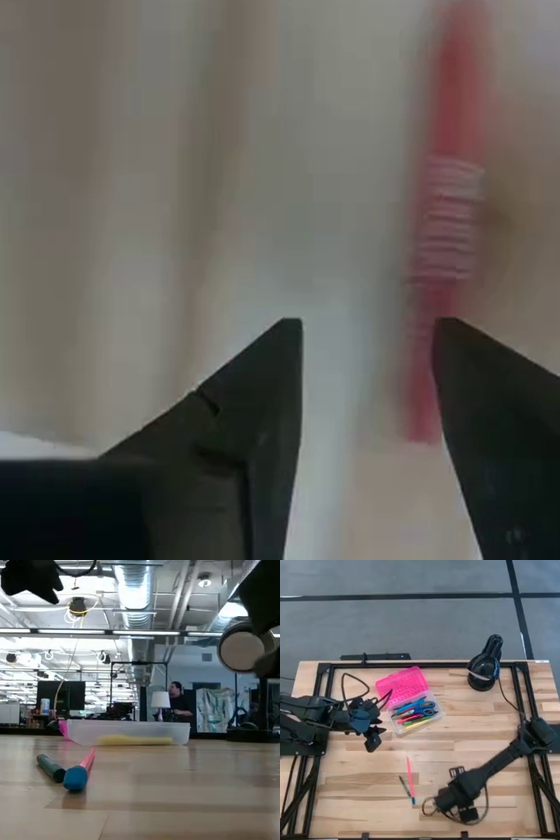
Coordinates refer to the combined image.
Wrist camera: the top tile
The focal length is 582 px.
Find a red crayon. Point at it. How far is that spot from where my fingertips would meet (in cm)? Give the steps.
Where the fingertips would meet: at (368, 340), depth ≈ 10.9 cm
Red crayon: at (444, 274), depth ≈ 11.6 cm
Forward = object depth − fingertip depth = 11.6 − 10.9 = 0.7 cm
Right of the fingertips ≈ 1.6 cm
Down from the fingertips ≈ -1.2 cm
Total distance = √(forward² + right² + down²) = √(0.7² + 1.6² + (-1.2)²) = 2.1 cm
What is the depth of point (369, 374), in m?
0.126
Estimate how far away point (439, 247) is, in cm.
11.4
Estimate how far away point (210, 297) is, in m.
0.123
